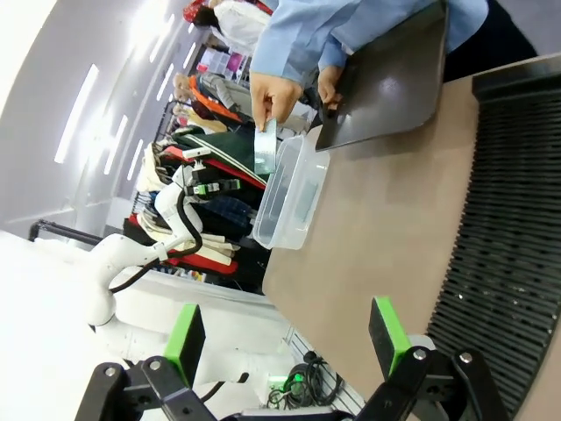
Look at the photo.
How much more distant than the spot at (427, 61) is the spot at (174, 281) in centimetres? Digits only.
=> 172
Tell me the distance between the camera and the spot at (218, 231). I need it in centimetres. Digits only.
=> 209
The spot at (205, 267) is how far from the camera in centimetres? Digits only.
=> 221
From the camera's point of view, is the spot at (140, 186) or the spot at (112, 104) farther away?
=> spot at (112, 104)
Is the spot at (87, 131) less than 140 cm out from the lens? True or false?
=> false
